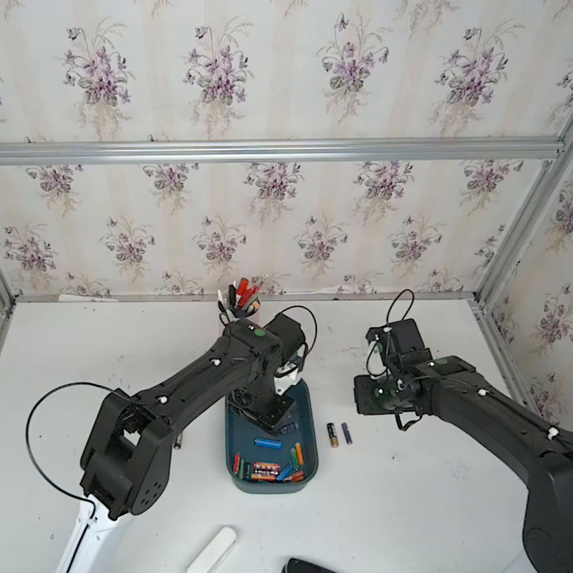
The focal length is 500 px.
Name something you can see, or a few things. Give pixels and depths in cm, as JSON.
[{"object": "black stapler", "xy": [297, 571], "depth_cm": 79.7}, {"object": "white rectangular case", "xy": [221, 543], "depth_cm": 82.7}]
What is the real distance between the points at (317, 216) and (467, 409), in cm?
63.8
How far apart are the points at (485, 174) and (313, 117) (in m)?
0.388
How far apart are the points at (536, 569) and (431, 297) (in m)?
0.862
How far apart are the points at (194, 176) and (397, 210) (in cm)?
45.1
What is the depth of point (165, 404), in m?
0.585
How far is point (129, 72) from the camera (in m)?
0.885
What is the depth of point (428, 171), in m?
1.029
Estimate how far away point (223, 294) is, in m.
1.071
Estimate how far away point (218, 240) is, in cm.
115.8
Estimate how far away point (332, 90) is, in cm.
91.5
